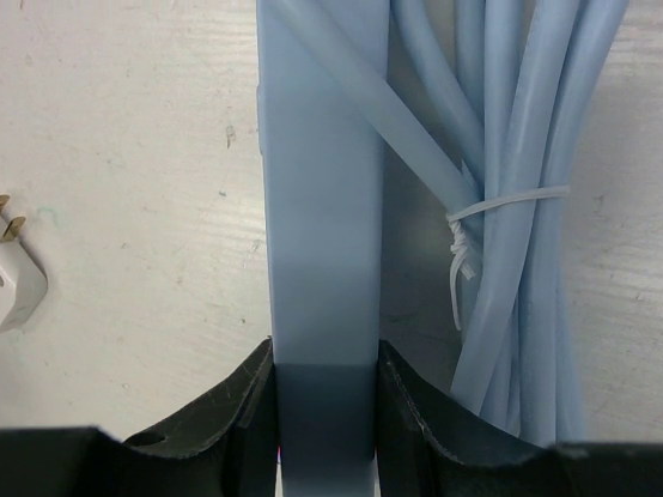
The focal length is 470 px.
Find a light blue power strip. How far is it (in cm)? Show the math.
Location: (321, 150)
Edge pixels: (271, 285), (378, 278)
Span in pixels = √((378 - 271)² + (285 - 278)²) = 107 px
True span ≈ 2.6 cm
Distance from the camera = focal length × true span / span in pixels = 470 × 2.6 / 107 = 11.4 cm
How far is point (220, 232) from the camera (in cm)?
16.2
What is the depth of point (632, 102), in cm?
10.5
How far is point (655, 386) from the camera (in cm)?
12.4
